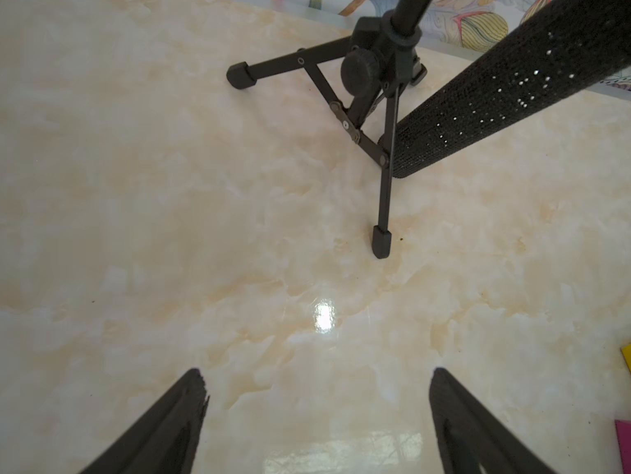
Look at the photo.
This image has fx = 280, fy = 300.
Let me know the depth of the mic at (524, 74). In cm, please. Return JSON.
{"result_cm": 12.5}
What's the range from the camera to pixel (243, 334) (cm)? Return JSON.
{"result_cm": 17.6}
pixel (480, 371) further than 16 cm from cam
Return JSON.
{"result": true}
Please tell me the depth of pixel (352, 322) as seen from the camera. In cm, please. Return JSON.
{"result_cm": 19.2}
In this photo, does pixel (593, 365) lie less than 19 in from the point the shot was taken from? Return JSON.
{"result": true}
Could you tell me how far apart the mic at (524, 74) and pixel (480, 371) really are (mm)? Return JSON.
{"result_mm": 182}
